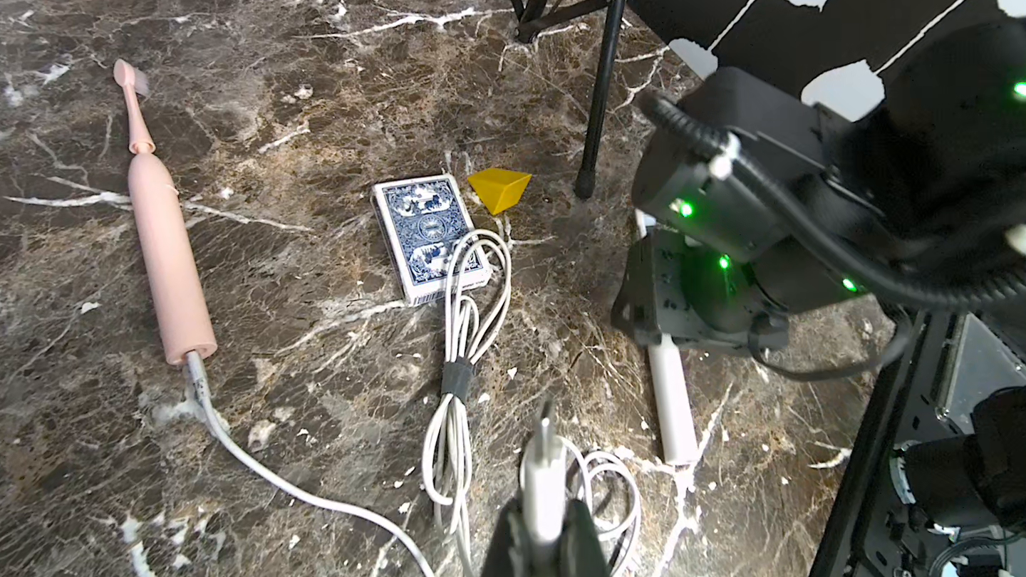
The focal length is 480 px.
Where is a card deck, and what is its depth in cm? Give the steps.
Position in the image: (432, 236)
Edges: (412, 178), (443, 277)
Span in the image = sqrt((443 - 412)^2 + (277 - 178)^2) = 104 px
Real span ≈ 8.1 cm
Depth = focal length * real span / span in the image = 480 * 8.1 / 104 = 37.4 cm
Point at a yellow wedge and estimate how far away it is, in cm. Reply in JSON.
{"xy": [499, 189], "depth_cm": 39.6}
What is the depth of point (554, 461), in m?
0.079
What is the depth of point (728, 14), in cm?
65.2
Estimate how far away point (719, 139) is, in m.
0.183
